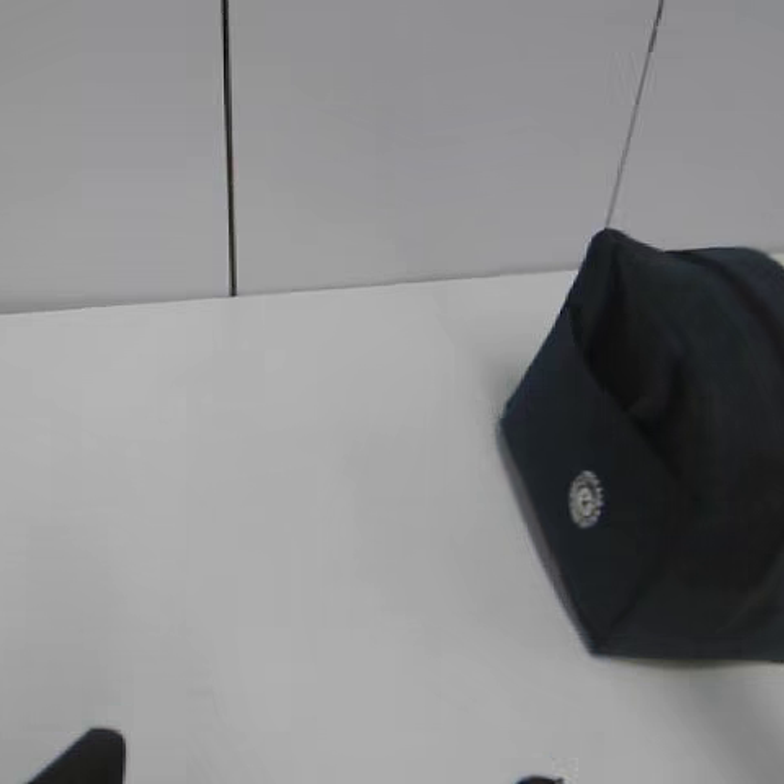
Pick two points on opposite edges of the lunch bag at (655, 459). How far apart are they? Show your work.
Real span ≈ 23.9 cm
Opposite edges: (655, 249), (655, 660)
Apparent span = 660 - 249 = 411 px
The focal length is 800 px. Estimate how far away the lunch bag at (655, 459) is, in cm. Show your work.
Depth = focal length * real span / apparent span = 800 * 23.9 / 411 = 46.5 cm
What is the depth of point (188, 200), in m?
0.73
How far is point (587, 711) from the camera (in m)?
0.45
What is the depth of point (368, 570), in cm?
52.5
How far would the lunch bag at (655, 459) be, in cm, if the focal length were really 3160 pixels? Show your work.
Depth = focal length * real span / apparent span = 3160 * 23.9 / 411 = 183.8 cm
